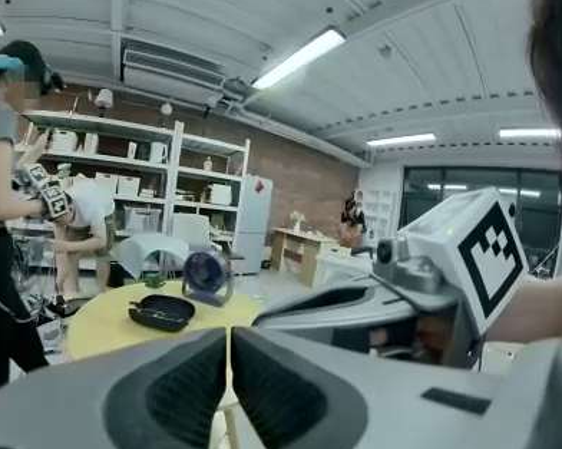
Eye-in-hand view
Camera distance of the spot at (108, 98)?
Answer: approx. 1662 mm
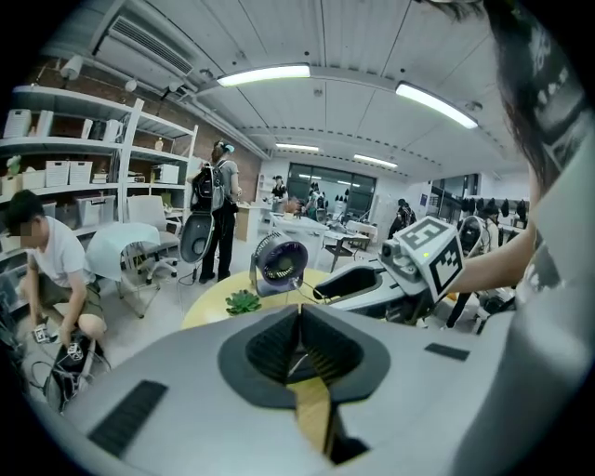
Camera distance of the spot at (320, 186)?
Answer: approx. 4680 mm
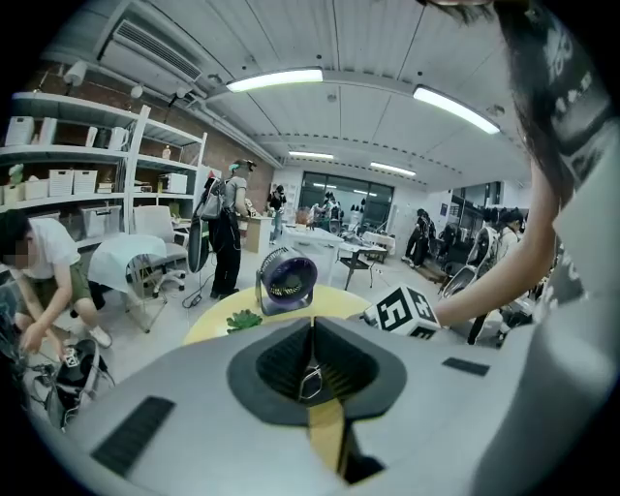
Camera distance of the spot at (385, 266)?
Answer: approx. 3359 mm
